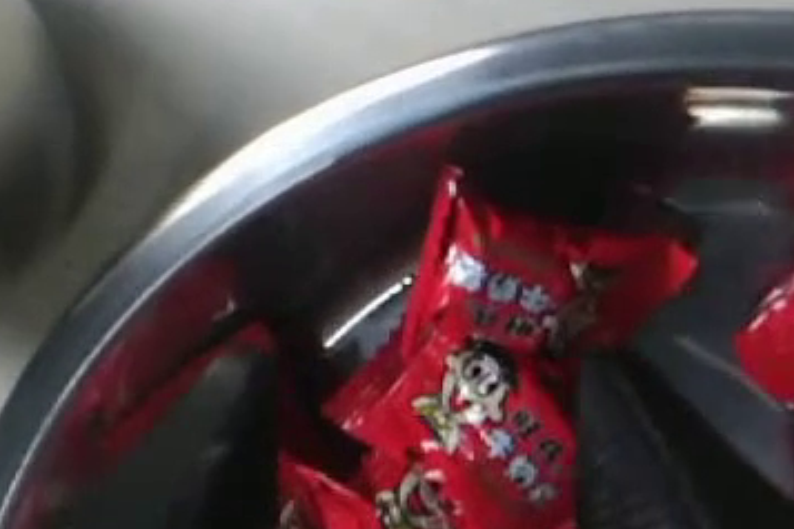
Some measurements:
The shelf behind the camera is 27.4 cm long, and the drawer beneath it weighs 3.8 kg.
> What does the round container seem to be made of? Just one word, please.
Metal
> How far is it, along the gripper's heading, from the fingertips to the red candy at column 474, row 452 (cm)? Reply in plain English.
Approximately 3 centimeters.
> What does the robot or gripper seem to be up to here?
Picking up a wrapped packet
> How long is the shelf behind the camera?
The shelf is 27.4 cm long.
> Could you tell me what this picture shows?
A shiny round metal container holds several red packets printed with a cartoon face, with dark gripper fingers reaching in among them.
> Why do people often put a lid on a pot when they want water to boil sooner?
A lid traps heat and steam, so the water warms up faster.
